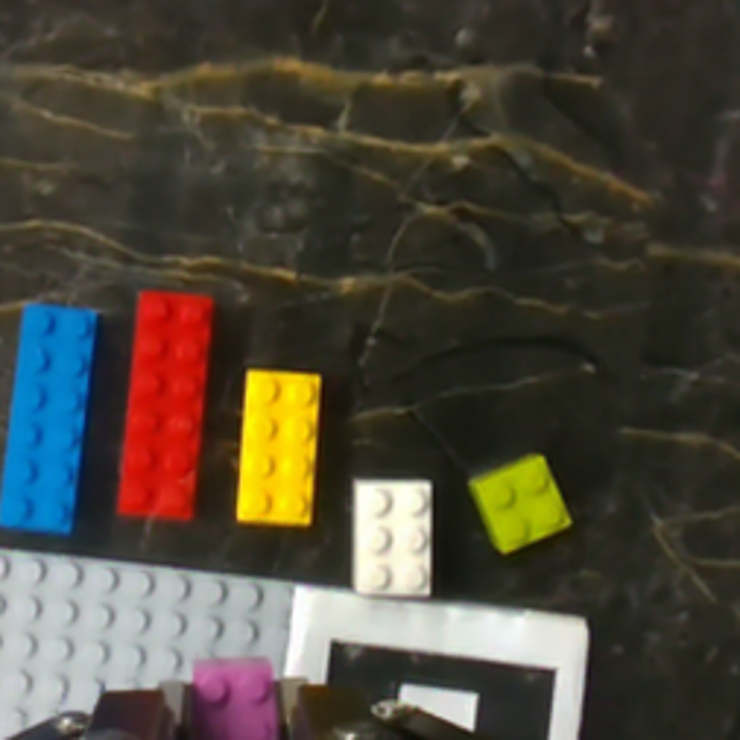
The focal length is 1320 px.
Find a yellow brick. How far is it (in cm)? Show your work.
Position in the image: (282, 448)
Edge pixels: (273, 523), (283, 372)
Apparent size = √((283 − 273)² + (523 − 372)²) = 151 px
Actual size ≈ 3.3 cm
Depth = focal length × actual size / apparent size = 1320 × 3.3 / 151 = 28.8 cm
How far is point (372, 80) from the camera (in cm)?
29.8
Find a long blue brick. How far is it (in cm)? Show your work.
Position in the image: (51, 422)
Edge pixels: (35, 529), (61, 308)
Apparent size = √((61 − 35)² + (529 − 308)²) = 223 px
Actual size ≈ 4.8 cm
Depth = focal length × actual size / apparent size = 1320 × 4.8 / 223 = 28.4 cm
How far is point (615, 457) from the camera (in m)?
0.296
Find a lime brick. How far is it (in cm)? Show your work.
Position in the image: (522, 507)
Edge pixels: (505, 467), (535, 543)
Apparent size = √((535 − 505)² + (543 − 467)²) = 82 px
Actual size ≈ 1.8 cm
Depth = focal length × actual size / apparent size = 1320 × 1.8 / 82 = 29.0 cm
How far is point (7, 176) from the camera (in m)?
0.296
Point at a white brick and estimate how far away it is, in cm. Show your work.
Position in the image: (393, 539)
Edge pixels: (391, 481), (391, 595)
Apparent size = 595 − 481 = 114 px
Actual size ≈ 2.5 cm
Depth = focal length × actual size / apparent size = 1320 × 2.5 / 114 = 28.9 cm
